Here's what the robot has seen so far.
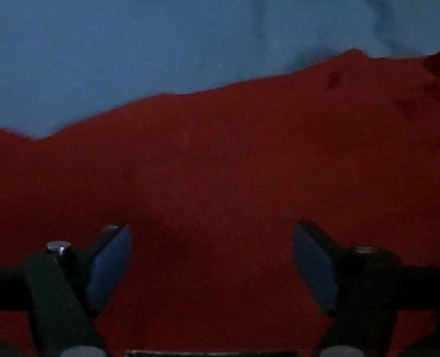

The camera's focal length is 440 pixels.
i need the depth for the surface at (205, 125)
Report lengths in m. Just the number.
0.273

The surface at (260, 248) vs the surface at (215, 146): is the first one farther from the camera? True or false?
false

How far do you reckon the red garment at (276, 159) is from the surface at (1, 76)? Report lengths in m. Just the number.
0.215

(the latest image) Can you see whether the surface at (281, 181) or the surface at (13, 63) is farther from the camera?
surface at (13, 63)

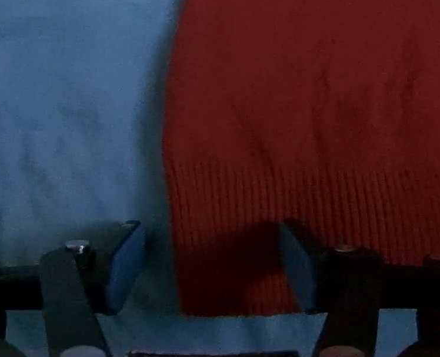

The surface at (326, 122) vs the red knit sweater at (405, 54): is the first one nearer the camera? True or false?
true

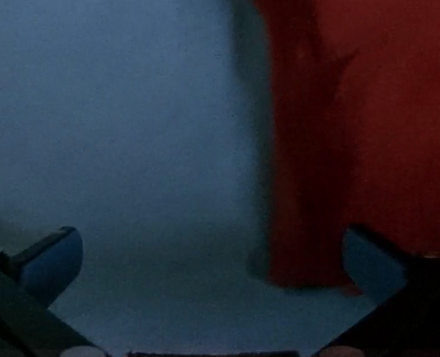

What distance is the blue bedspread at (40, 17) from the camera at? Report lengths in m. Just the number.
0.263

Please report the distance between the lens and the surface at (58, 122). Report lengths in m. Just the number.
0.224

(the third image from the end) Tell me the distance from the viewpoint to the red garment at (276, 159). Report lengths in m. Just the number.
0.257

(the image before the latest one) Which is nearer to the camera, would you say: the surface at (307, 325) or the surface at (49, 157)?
surface at (307, 325)

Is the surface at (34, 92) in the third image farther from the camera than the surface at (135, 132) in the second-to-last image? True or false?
true

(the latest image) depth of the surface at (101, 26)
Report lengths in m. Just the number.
0.255

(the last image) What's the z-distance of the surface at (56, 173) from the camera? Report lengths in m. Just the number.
0.210

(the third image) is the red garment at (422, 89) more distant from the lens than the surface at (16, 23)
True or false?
false

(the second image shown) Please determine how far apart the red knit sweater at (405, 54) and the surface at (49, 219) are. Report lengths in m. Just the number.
0.194

